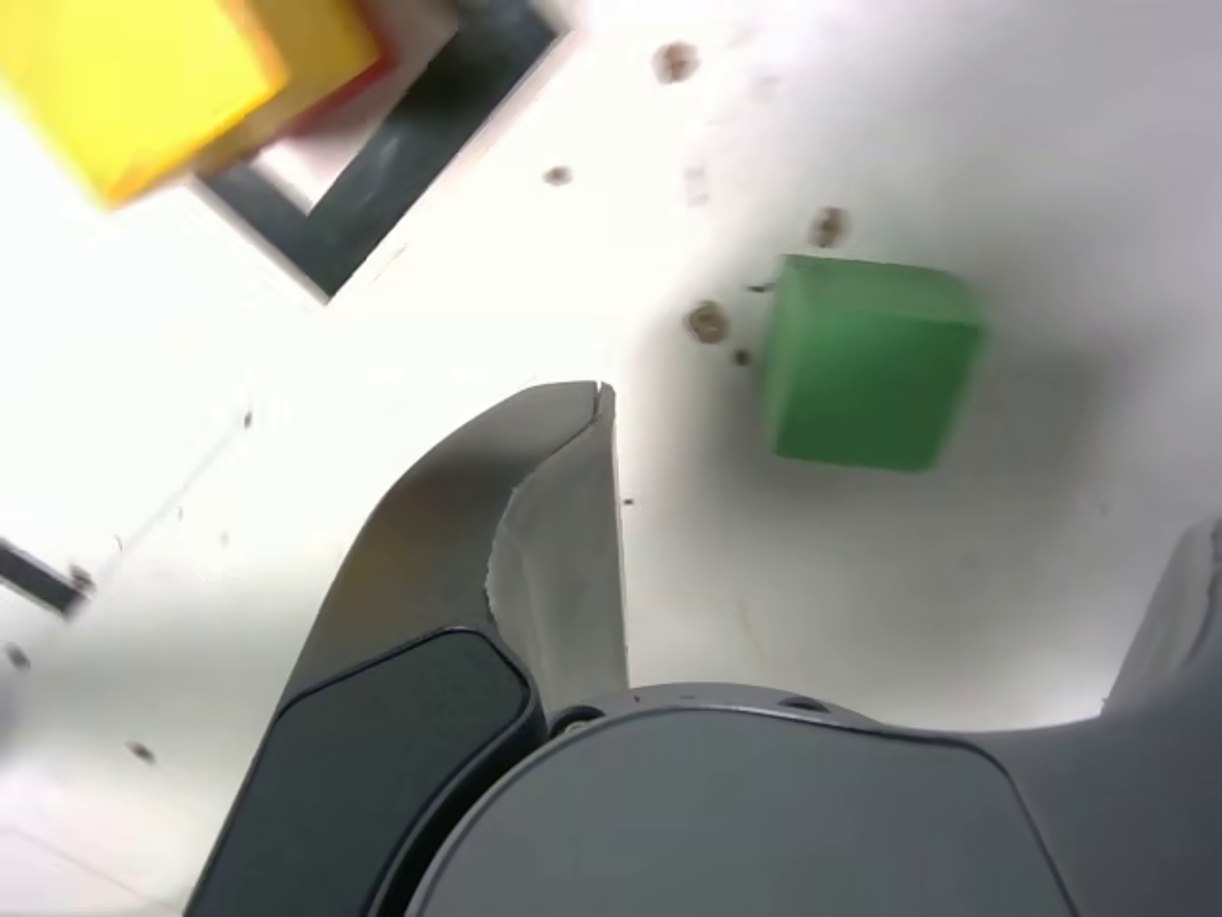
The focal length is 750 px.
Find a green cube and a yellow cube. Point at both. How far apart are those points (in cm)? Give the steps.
Green cube: at (867, 360), depth ≈ 16.8 cm
Yellow cube: at (153, 75), depth ≈ 10.8 cm
Gap across the image ≈ 13.0 cm
Depth gap = 16.8 - 10.8 = 6.0 cm
Straight-line distance = √(gap across the image² + depth gap²) = √(13.0² + 6.0²) = 14.3 cm
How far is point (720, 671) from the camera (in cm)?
27.8
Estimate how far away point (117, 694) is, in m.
0.314
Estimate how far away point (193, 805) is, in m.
0.354
